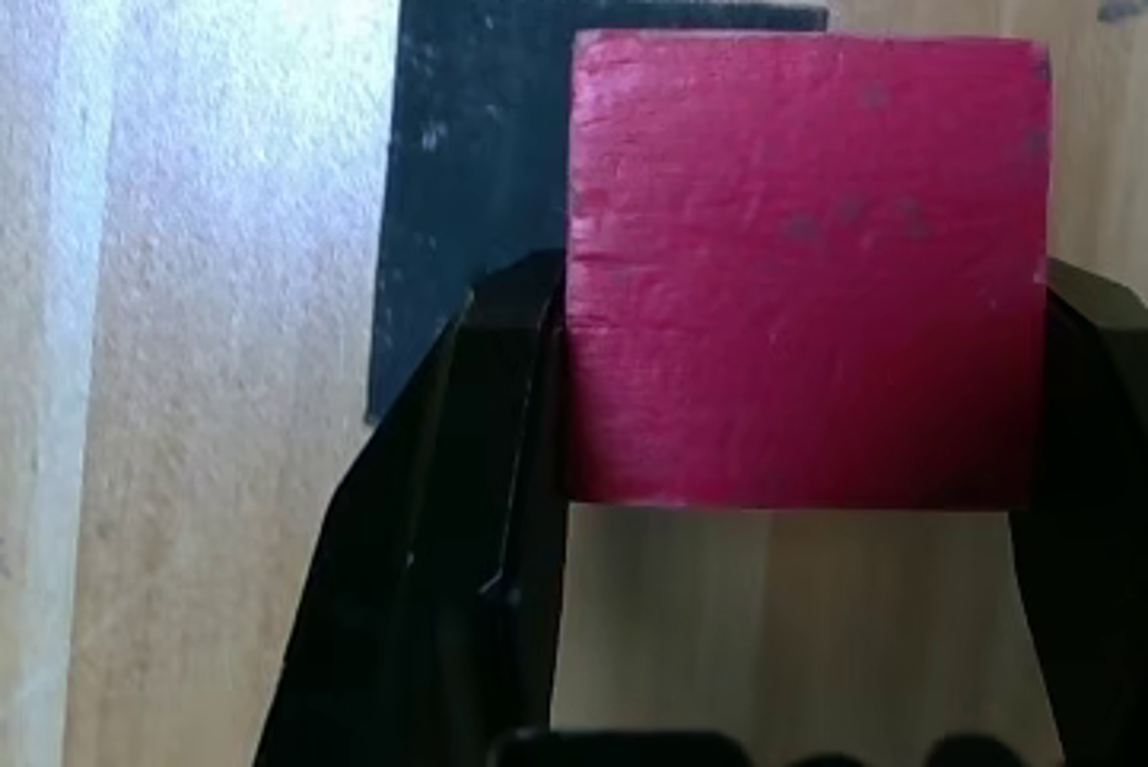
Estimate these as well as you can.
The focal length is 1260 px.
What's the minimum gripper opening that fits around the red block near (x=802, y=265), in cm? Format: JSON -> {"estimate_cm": 3.9}
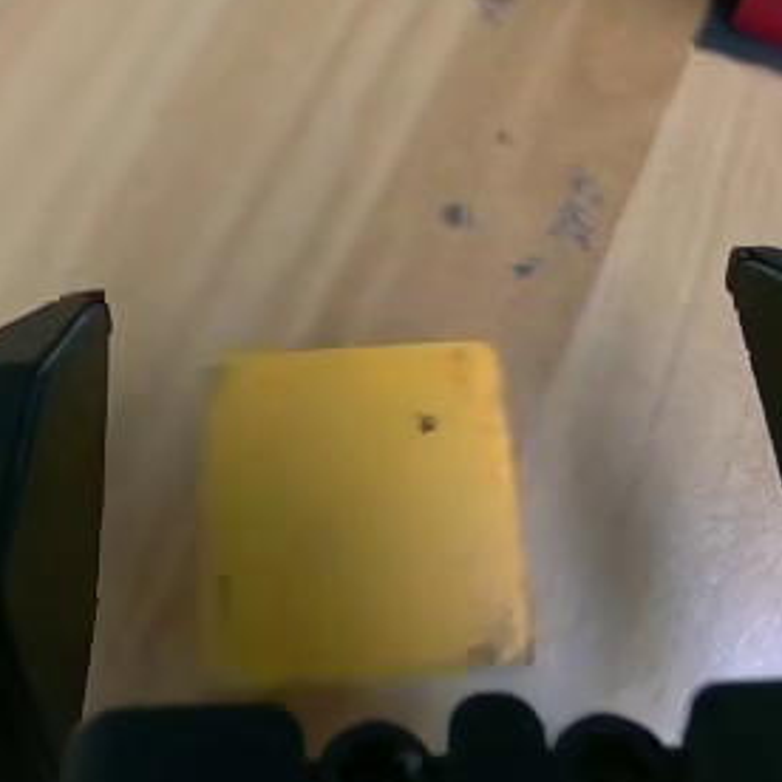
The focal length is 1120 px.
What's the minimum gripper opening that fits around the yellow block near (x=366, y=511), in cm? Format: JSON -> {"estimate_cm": 3.8}
